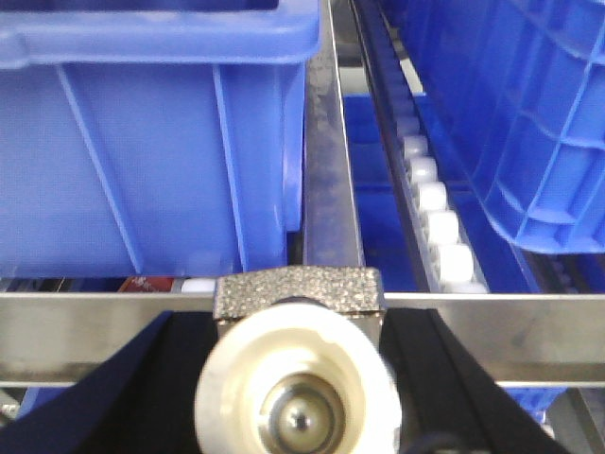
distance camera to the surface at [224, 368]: 3.2 in
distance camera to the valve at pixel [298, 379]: 3.4 in
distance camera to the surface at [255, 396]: 3.2 in
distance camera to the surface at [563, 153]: 10.4 in
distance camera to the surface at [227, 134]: 8.9 in
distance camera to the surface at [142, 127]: 9.0 in
